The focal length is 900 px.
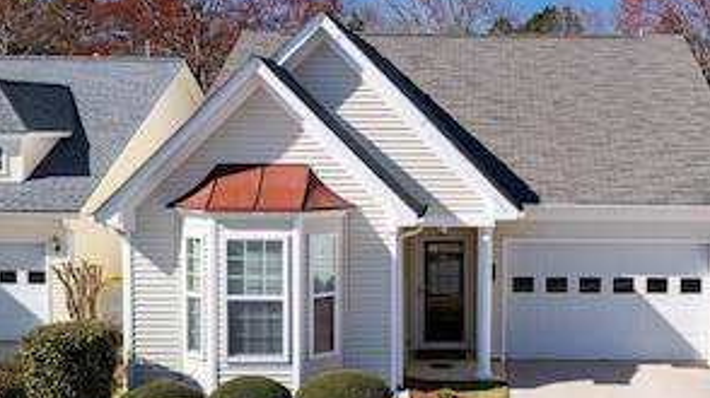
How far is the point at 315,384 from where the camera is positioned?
13.1 metres

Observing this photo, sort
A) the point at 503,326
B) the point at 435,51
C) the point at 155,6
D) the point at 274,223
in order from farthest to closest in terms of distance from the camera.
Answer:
the point at 155,6, the point at 435,51, the point at 503,326, the point at 274,223

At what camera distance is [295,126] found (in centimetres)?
1478

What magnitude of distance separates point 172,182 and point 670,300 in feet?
30.2

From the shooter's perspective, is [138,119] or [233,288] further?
[138,119]

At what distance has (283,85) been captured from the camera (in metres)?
14.5

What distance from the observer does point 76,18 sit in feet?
138

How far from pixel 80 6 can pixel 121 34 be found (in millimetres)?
2042

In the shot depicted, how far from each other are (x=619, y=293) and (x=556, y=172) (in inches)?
103

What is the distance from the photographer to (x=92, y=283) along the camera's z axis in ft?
58.6

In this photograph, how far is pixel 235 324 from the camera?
1436 centimetres

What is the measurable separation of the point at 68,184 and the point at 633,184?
1201cm

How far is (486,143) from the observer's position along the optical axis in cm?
1768

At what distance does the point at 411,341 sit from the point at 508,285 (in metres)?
2.25

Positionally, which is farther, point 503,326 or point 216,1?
point 216,1

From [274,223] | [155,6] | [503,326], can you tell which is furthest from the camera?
[155,6]

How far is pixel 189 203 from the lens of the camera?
14412mm

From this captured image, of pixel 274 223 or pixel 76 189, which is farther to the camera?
pixel 76 189

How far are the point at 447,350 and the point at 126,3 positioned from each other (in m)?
28.2

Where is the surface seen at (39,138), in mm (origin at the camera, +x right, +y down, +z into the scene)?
(-6762, -1313, 21004)

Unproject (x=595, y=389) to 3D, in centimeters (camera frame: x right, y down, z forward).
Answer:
(405, 323, 1474)

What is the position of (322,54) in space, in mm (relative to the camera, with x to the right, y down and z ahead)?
(-522, -2500, 15832)

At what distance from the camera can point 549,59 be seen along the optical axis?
2011cm
